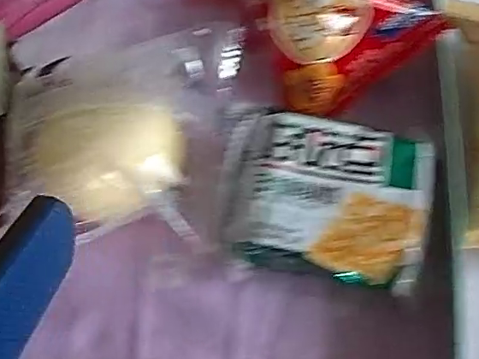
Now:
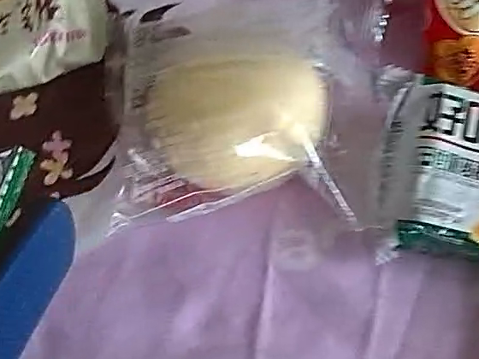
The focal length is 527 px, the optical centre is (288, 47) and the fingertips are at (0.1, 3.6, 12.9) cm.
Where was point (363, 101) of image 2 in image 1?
[209, 135]
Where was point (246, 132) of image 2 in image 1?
[95, 172]
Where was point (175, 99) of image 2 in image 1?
[41, 147]
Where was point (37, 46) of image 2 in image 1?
out of view
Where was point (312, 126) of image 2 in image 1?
[159, 162]
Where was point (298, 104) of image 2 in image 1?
[141, 144]
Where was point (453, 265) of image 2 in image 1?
[313, 281]
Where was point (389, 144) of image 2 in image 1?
[237, 173]
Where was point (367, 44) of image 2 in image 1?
[213, 82]
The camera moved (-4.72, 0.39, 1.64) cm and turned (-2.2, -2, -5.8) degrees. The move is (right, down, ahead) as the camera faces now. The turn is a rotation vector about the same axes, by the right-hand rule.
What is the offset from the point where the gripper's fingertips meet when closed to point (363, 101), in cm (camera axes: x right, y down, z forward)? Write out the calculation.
Match in image 1: (209, 135)
Lens distortion: small
With the camera's turn undone = (209, 135) rotated by (2.2, 2, 5.8) degrees = (221, 107)
Shift in x = 221 - 363 = -142 px
Pixels from centre = 221 - 288 = -67 px
Depth = (focal length × move right - pixels from centre × move ahead) / shift = (527 × (-4.72) - (-67) × 1.64) / (-142) = (-2487.44 - (-109.88)) / (-142) = -2377.56 / (-142) = 16.7 cm
Right of the camera = (x - centre x) × depth / focal length = (363 - 288) × 16.7 / 527 = 2.4 cm
Down from the camera = (y - centre y) × depth / focal length = (101 - 47) × 16.7 / 527 = 1.7 cm
From the fingertips = (right, down, depth) - fingertips = (2.4, 1.7, 16.7) - (0.1, 3.6, 12.9) = (2.3, -1.9, 3.8) cm
Between the fingers? no
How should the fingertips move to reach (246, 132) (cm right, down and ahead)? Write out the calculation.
Match in image 1: (95, 172)
Lens distortion: too large to triangulate
Depth by eye ≈ 14.6 cm
Right of the camera = (x - centre x) × depth / focal length = (246 - 288) × 14.6 / 527 = -1.2 cm
Down from the camera = (y - centre y) × depth / focal length = (132 - 47) × 14.6 / 527 = 2.4 cm
From the fingertips = (right, down, depth) - fingertips = (-1.2, 2.4, 14.6) - (0.1, 3.6, 12.9) = (-1.3, -1.2, 1.7) cm
Between the fingers? no
